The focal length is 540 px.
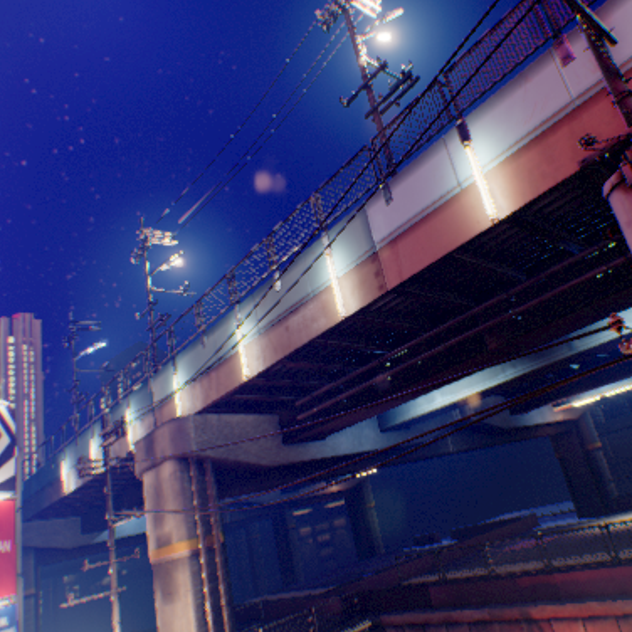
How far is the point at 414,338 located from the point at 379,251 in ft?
14.6

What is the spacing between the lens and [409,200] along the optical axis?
12.5 meters

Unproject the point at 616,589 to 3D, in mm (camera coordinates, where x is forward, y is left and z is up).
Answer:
(16054, -9545, -8627)

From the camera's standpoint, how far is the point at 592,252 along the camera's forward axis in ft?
39.2

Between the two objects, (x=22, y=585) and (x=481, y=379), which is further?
(x=22, y=585)

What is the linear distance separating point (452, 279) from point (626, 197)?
28.5 ft

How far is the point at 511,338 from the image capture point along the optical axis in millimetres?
13931

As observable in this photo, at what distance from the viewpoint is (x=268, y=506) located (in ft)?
168

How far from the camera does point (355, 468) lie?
1002 inches

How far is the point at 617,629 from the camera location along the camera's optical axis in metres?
15.8

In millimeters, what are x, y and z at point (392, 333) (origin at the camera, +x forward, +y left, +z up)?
(16564, -2491, -536)

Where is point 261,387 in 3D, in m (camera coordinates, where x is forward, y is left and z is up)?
(20.21, 1.83, -2.60)

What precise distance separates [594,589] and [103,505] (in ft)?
103

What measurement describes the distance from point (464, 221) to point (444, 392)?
12.6 metres

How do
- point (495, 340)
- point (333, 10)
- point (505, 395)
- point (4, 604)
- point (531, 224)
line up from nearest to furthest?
point (531, 224)
point (495, 340)
point (333, 10)
point (4, 604)
point (505, 395)

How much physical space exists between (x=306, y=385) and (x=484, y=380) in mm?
7122

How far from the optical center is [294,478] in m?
23.4

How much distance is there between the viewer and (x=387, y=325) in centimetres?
1515

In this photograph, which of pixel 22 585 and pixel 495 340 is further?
pixel 22 585

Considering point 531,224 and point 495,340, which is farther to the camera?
point 495,340

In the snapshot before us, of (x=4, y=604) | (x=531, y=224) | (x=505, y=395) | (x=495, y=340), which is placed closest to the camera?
(x=531, y=224)

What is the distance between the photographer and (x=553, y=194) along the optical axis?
10501mm

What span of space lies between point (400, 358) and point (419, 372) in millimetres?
899
